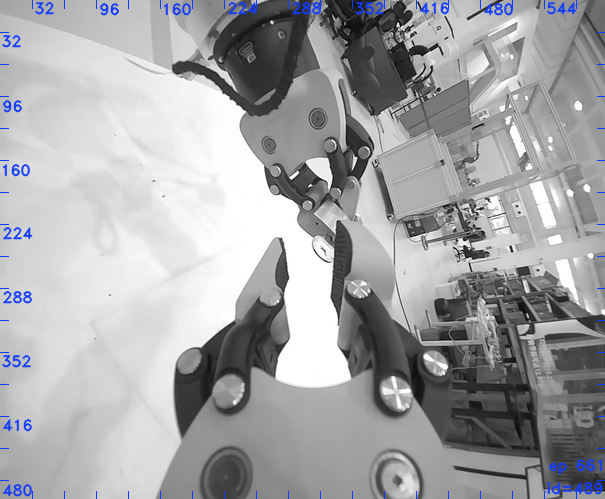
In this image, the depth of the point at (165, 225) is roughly 0.3 m.
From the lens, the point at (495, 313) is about 4.3 m away.
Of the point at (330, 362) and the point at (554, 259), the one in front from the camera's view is the point at (330, 362).
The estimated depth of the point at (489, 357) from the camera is 2.3 m.
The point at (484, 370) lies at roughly 2.3 m from the camera.
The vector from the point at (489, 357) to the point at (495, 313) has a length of 2.8 m.
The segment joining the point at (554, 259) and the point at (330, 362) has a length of 7.9 m.
